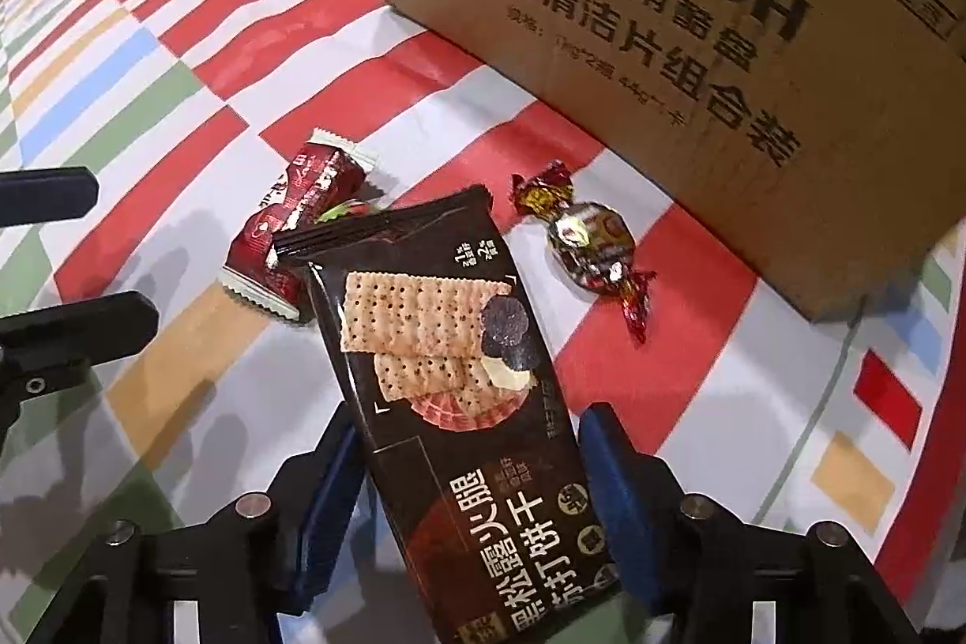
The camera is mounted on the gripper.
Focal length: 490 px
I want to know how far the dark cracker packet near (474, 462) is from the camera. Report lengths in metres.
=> 0.107m.
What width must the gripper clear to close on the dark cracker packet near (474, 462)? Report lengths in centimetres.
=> 4.9cm.
